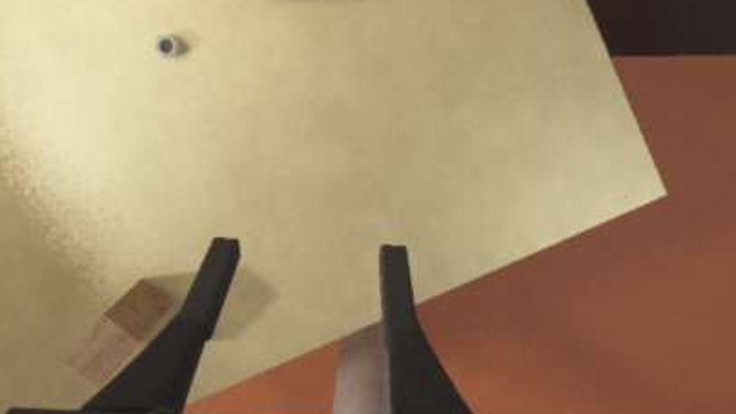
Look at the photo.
(1) Can you tell me the distance from the gripper's fingers to the block near (117, 332)? Use millimetres. Return JSON.
Solution: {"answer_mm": 361}
(2) Can you tell me the distance from the gripper's fingers to the nut near (163, 50)? Use millimetres. Return JSON.
Solution: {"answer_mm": 340}
(3) Can you tell me the distance from the gripper's fingers to the surface at (370, 126)? Use millimetres. Return JSON.
Solution: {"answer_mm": 291}
(4) Can you tell me the distance from the gripper's fingers to the surface at (363, 321)? Use millimetres. Return JSON.
Solution: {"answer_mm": 359}
